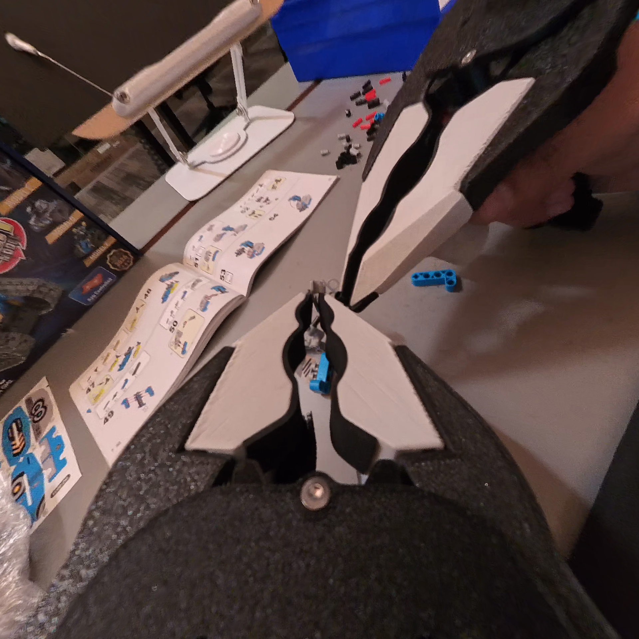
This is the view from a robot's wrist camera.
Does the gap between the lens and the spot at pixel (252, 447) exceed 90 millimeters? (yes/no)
No
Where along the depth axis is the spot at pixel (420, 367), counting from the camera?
86 millimeters, roughly.
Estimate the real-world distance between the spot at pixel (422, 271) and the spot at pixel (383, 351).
Just about 151 millimeters.
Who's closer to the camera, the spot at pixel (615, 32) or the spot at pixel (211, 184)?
I'd say the spot at pixel (615, 32).
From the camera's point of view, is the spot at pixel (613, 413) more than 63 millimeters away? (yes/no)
Yes
